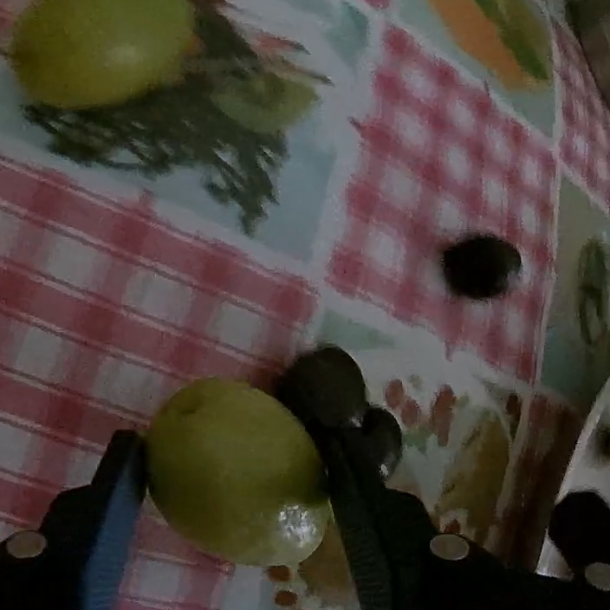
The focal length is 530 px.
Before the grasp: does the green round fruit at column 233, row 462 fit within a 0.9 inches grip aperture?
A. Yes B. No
B. No
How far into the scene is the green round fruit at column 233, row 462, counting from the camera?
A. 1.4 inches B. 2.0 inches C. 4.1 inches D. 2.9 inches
C. 4.1 inches
